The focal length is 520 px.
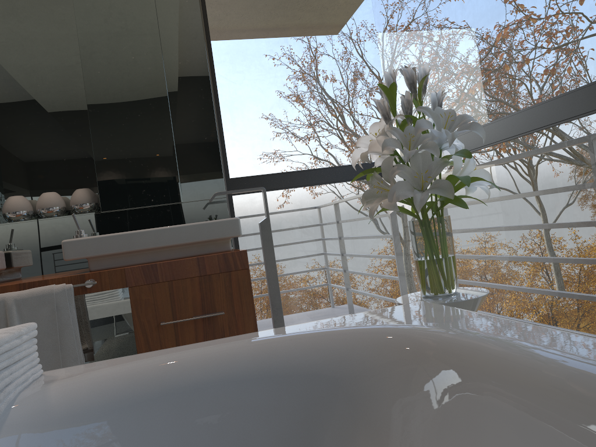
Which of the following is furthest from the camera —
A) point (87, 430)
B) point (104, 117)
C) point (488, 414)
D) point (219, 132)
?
point (219, 132)

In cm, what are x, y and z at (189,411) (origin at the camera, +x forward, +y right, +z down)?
(116, -25, 44)

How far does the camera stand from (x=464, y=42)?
14.0 ft

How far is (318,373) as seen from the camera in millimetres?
1207

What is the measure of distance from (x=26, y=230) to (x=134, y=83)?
0.89 m

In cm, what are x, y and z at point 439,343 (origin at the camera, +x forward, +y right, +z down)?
(108, 30, 26)

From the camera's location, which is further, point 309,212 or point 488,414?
point 309,212

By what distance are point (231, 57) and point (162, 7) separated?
271 cm

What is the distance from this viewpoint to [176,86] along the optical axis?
2.68m

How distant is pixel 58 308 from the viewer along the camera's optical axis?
1.98 m

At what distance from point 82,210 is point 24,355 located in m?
1.54

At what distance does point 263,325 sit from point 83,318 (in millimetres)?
6399

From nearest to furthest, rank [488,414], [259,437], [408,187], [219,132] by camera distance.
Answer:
[488,414]
[259,437]
[408,187]
[219,132]

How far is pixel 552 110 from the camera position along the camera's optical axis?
1734mm

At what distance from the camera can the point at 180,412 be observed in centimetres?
116

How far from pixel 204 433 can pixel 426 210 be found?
0.95m

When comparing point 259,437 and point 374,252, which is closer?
point 259,437

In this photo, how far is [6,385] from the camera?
1034 millimetres

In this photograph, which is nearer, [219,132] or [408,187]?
[408,187]

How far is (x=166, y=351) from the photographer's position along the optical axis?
1.32 m

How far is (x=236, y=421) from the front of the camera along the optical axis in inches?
46.4

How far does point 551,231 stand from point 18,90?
3.42m

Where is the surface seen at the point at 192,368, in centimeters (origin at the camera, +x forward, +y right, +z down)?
(121, -25, 35)
